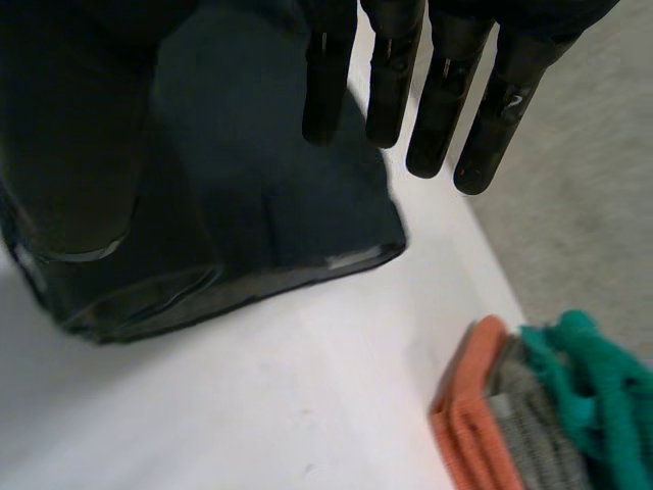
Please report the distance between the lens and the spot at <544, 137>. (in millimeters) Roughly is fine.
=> 662 millimetres
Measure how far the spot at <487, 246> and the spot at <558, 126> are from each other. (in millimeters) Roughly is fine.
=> 225 millimetres
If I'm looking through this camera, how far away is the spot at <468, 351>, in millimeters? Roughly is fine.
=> 420 millimetres
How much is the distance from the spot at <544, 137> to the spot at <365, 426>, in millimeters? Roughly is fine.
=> 585 millimetres
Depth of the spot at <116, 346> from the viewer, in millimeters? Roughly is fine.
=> 197 millimetres
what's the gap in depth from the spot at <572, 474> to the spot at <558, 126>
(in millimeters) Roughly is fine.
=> 338 millimetres
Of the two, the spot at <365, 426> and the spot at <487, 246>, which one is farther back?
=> The spot at <487, 246>
